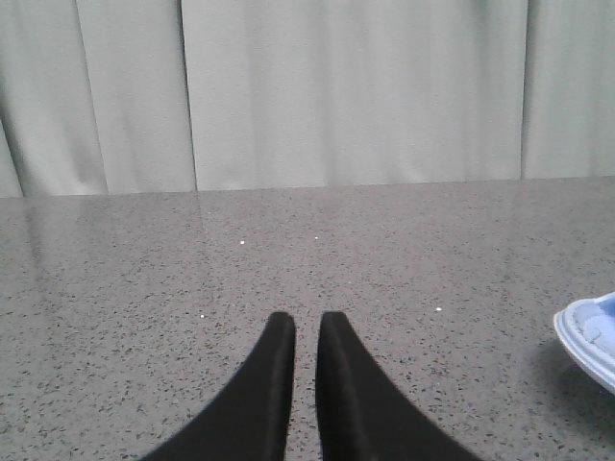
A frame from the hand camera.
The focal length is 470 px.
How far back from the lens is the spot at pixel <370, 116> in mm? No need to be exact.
620 millimeters
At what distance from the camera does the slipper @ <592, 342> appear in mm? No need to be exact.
218 millimeters
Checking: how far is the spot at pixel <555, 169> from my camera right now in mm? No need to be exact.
631 millimeters
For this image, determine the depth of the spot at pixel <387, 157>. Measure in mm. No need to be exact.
632 millimeters
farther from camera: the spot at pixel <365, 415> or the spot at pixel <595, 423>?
The spot at pixel <595, 423>
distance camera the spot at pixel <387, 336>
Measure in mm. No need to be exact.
298 millimeters
